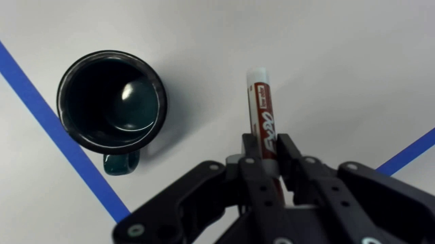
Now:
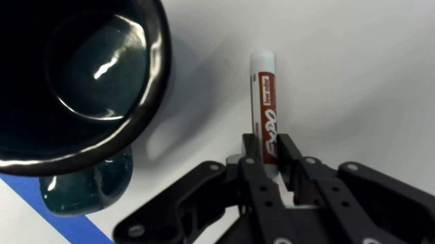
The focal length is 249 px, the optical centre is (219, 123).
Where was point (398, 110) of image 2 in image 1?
[296, 142]
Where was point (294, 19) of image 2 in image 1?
[239, 85]
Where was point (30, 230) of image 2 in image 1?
[78, 186]
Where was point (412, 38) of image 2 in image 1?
[306, 102]
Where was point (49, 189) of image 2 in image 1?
[105, 160]
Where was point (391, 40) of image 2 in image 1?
[294, 102]
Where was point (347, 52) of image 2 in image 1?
hidden
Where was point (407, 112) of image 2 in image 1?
[301, 144]
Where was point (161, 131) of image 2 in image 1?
[158, 139]
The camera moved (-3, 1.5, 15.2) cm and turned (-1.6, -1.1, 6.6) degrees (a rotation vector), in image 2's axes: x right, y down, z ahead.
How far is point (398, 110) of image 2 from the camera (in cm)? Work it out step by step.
Match in image 1: (296, 142)
Lens distortion: small
Corrected for the turn = (296, 142) rotated by (1.6, 1.1, -6.6) degrees = (302, 126)
Disparity in x = 302 − 398 = -96 px
Pixels from centre = 302 − 219 = 83 px
Depth = (focal length × move right − pixels from centre × move ahead) ÷ disparity = (249 × (-3) − 83 × 15.2) ÷ (-96) = (-747 − 1261.6) ÷ (-96) = -2008.6 ÷ (-96) = 20.9 cm
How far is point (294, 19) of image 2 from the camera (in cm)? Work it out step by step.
Match in image 1: (239, 85)
Lens distortion: small
Corrected for the turn = (239, 85) rotated by (1.6, 1.1, -6.6) degrees = (239, 75)
Disparity in y = 75 − 19 = 56 px
Pixels from centre = 75 − 123 = -48 px
Depth = (focal length × move down − pixels from centre × move ahead) ÷ disparity = (249 × 1.5 − (-48) × 15.2) ÷ 56 = (373.5 − (-729.6)) ÷ 56 = 1103.1 ÷ 56 = 19.7 cm
